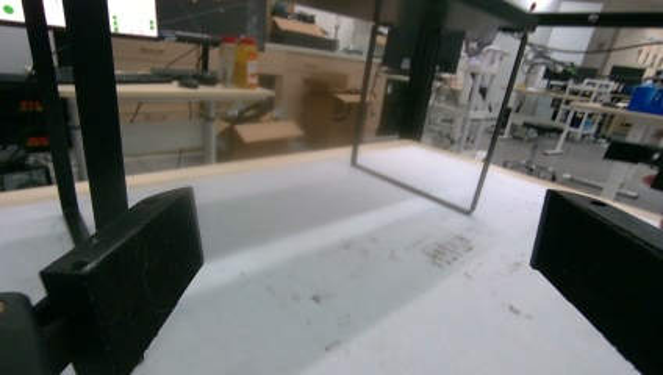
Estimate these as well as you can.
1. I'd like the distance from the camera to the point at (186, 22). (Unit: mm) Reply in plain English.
From the lens, the point at (186, 22) is about 1537mm away.
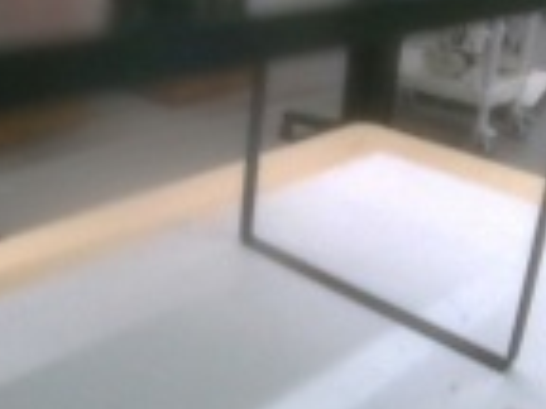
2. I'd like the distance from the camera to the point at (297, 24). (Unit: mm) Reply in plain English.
From the lens, the point at (297, 24) is about 223mm away.
